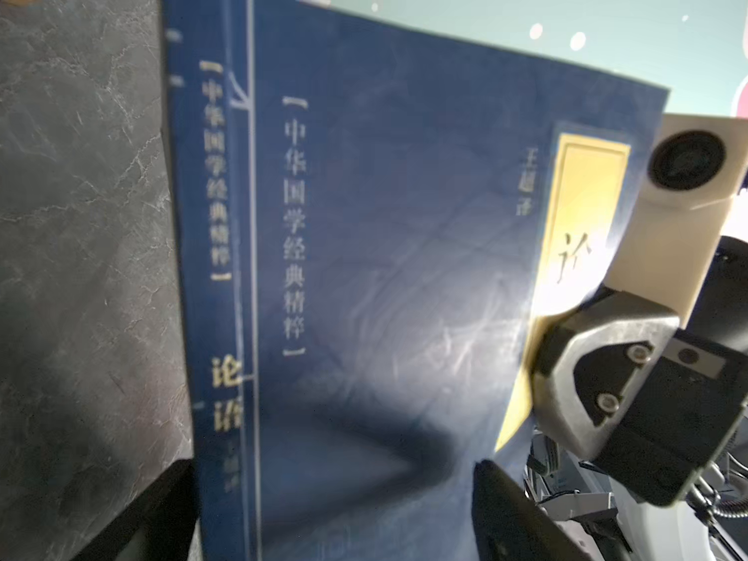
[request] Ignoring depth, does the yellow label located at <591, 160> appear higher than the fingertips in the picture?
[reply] Yes.
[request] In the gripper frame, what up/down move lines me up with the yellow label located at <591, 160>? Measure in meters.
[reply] The gripper should go 0.077 meters up.
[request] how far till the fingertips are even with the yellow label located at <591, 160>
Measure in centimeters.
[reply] Looks like 2.9 centimeters.
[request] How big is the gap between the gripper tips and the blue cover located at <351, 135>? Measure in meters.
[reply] Around 0.084 meters, I'd say.
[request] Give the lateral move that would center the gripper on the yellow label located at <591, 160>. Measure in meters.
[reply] My estimate is 0.068 meters right.
